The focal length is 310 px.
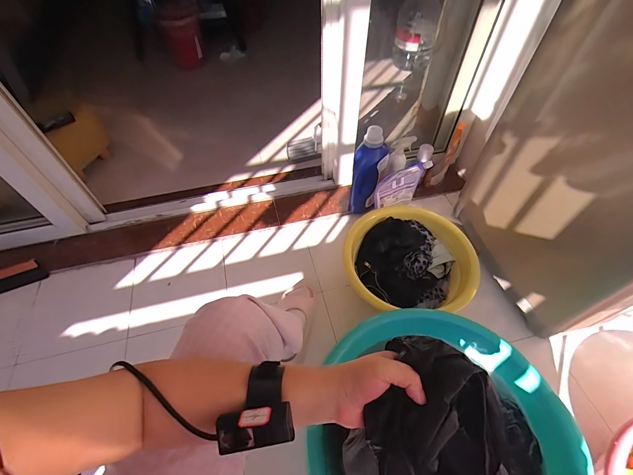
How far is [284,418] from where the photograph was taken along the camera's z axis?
28.1 centimetres

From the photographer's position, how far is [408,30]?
5.173ft

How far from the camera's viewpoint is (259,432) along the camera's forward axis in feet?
0.91

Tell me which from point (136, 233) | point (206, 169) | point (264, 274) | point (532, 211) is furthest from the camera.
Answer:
point (206, 169)

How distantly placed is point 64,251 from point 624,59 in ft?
5.14

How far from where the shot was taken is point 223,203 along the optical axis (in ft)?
3.98

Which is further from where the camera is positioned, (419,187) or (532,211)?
(419,187)

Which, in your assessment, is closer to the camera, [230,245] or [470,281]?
[470,281]

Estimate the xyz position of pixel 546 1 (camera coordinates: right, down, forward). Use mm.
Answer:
(600, -617, 806)

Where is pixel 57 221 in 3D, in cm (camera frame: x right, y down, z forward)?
(-88.0, -5.4, 104.8)

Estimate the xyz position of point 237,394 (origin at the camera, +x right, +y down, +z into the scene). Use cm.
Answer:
(-8.2, 16.3, 32.0)

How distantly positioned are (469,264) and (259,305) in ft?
2.24

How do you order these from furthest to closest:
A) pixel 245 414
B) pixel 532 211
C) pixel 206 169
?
pixel 206 169 > pixel 532 211 > pixel 245 414

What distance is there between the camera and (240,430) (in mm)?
280

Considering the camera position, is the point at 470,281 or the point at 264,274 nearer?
the point at 470,281

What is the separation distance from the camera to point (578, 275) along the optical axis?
76.6cm

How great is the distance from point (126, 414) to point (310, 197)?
39.98 inches

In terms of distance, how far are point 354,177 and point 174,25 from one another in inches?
48.03

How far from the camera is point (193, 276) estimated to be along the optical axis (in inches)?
41.13

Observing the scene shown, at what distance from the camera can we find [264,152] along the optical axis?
1.40 m

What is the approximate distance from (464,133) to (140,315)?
4.218ft

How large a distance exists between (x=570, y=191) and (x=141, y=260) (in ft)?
4.09

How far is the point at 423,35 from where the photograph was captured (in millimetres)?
1631
